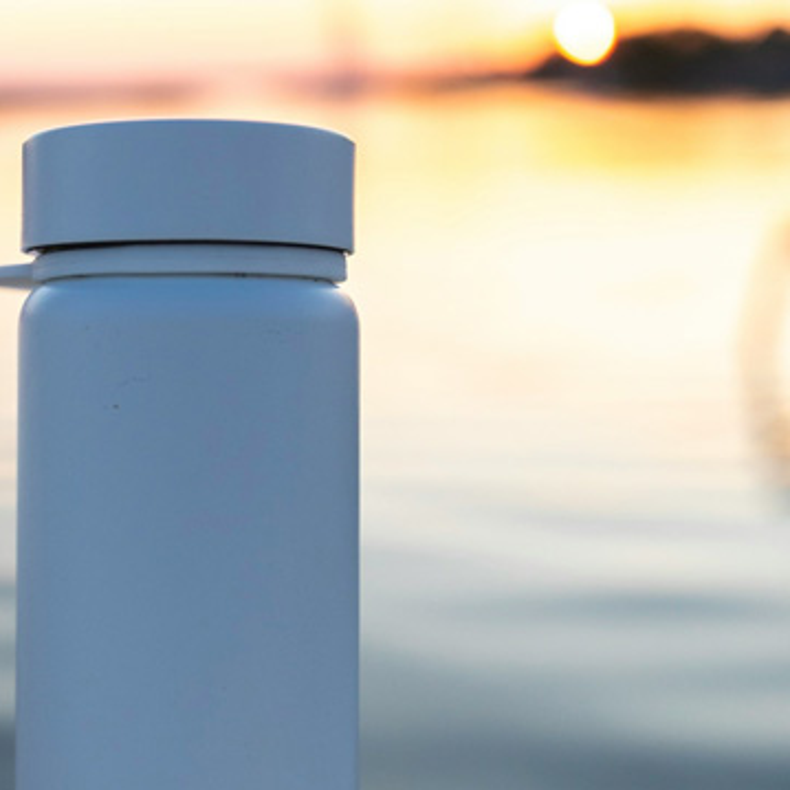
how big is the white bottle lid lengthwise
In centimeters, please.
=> Approximately 7.0 cm
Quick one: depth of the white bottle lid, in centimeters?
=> Approximately 51.5 cm
